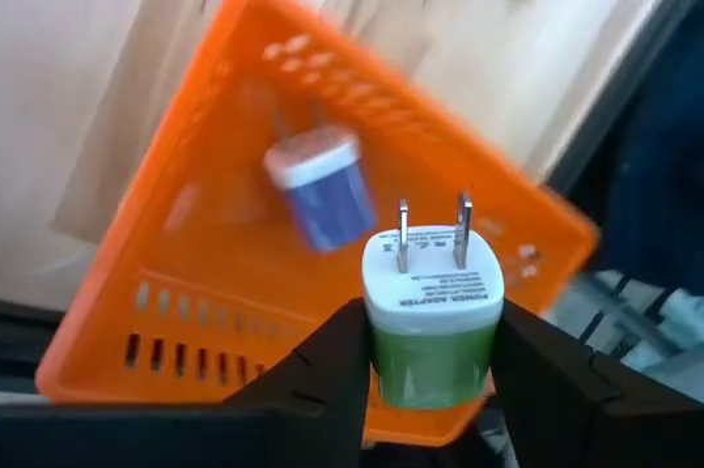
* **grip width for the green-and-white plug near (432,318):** 3 cm
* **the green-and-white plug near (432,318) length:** 4 cm
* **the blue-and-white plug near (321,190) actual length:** 4 cm
